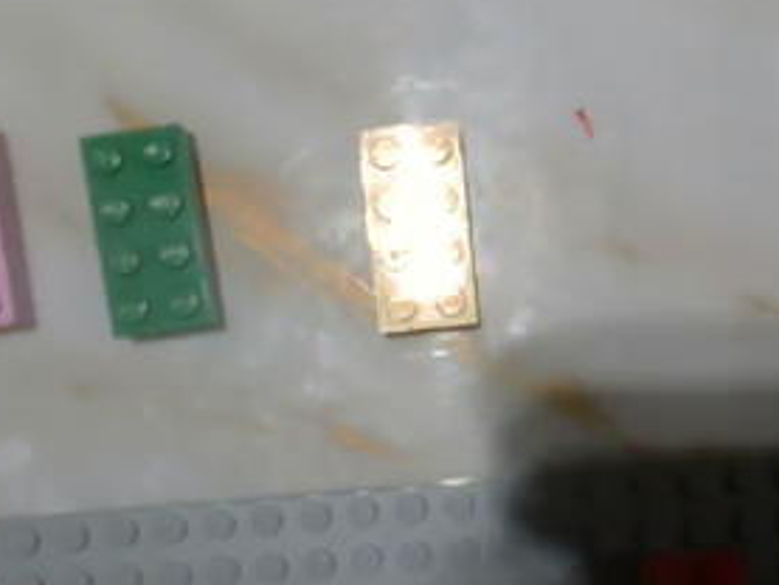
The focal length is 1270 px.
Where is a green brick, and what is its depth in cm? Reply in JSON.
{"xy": [150, 212], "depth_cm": 20.2}
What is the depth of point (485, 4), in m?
0.21
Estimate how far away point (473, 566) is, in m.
0.21
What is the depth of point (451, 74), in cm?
21.0
